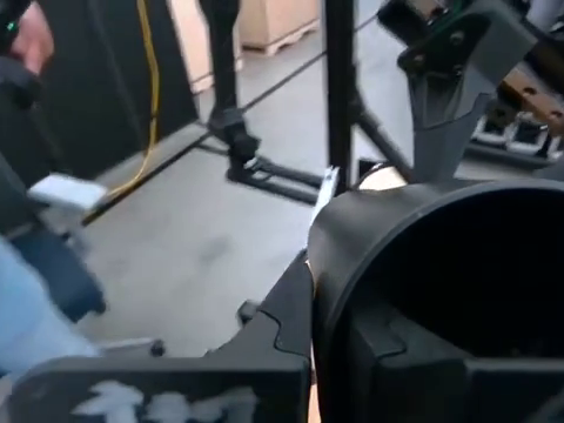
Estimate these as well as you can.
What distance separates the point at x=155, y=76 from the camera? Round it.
248 cm
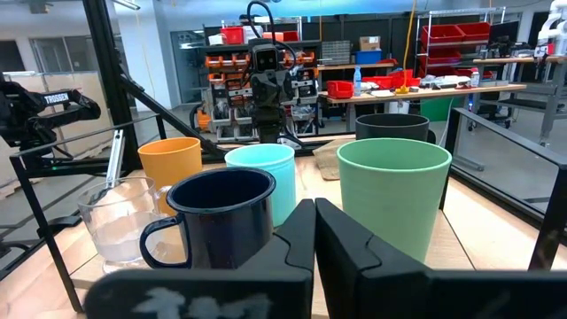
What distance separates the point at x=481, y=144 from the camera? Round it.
332 cm
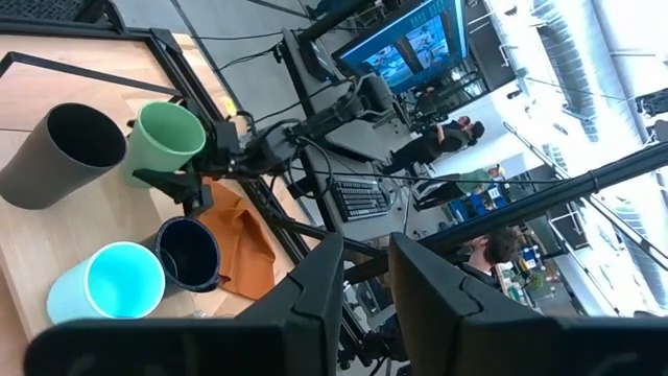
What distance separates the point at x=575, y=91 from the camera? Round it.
391 cm
